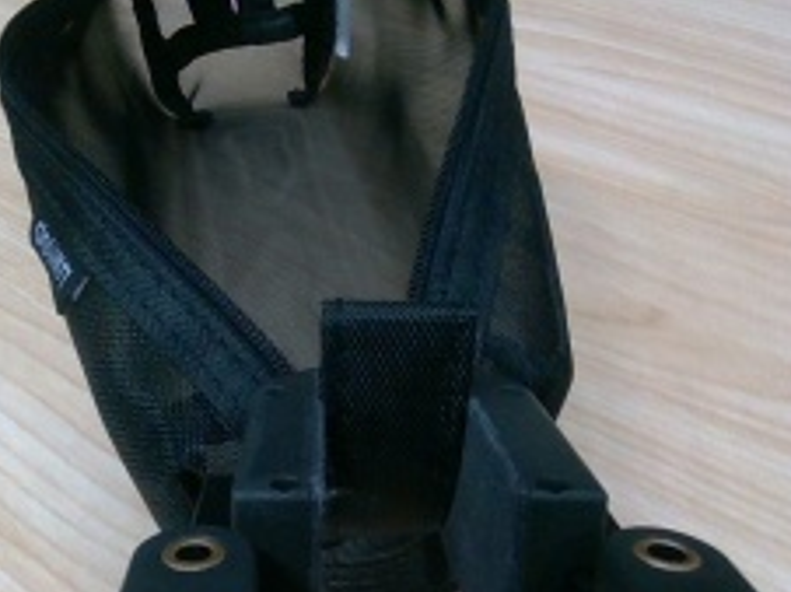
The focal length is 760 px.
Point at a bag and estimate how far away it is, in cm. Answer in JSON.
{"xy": [278, 236], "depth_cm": 23.1}
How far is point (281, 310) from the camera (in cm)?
21.2
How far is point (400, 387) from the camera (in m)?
0.090
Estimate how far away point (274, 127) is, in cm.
26.3
